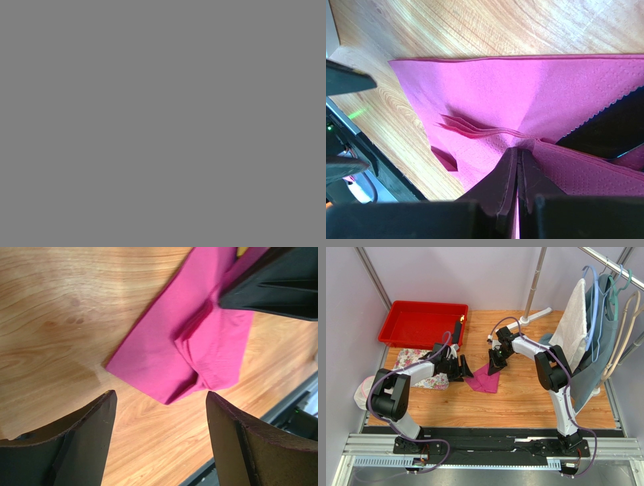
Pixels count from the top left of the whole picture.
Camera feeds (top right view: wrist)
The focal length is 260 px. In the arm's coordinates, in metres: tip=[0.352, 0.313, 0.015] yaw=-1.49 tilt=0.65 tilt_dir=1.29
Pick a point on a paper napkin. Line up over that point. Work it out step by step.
Paper napkin: at (506, 95)
Where the gripper would land: (520, 151)
Gap right in the picture ≈ -0.006 m
Gap up in the picture ≈ 0.036 m
Picture right, in the arm's axes = (cos(yaw), sin(yaw)) = (cos(-1.49), sin(-1.49)) = (0.081, -0.997)
Picture up, in the arm's axes = (-sin(yaw), cos(yaw)) = (0.997, 0.081)
Move = gap right * picture right + gap up * picture up = -0.006 * (0.081, -0.997) + 0.036 * (0.997, 0.081) = (0.035, 0.009) m
Target = tip + move = (0.352, 0.313) + (0.035, 0.009) = (0.387, 0.322) m
Distance to move = sqrt(0.035^2 + 0.009^2) = 0.036 m
Lined up to begin with (within 0.02 m)? 0.036 >= 0.02, so no
